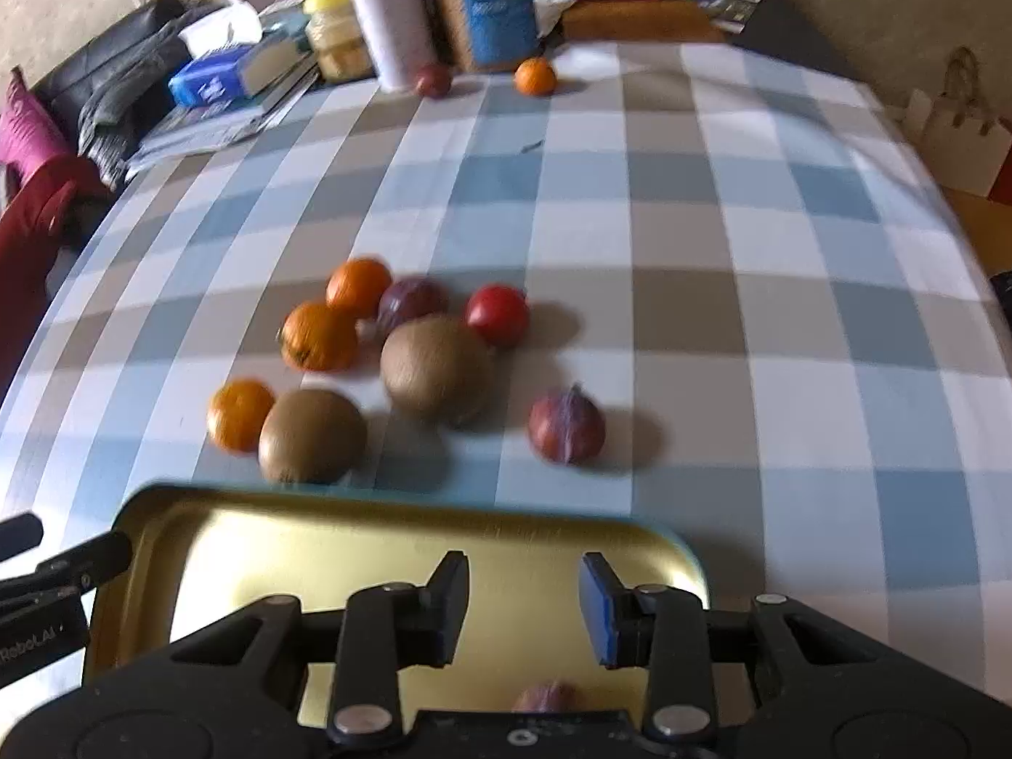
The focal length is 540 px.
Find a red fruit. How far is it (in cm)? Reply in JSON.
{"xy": [497, 314], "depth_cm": 27.4}
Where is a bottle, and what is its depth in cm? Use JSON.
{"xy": [388, 3], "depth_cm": 37.7}
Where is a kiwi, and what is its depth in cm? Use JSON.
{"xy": [312, 432], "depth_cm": 23.4}
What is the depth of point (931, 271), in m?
0.285
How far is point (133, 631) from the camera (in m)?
0.237
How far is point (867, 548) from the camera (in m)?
0.218
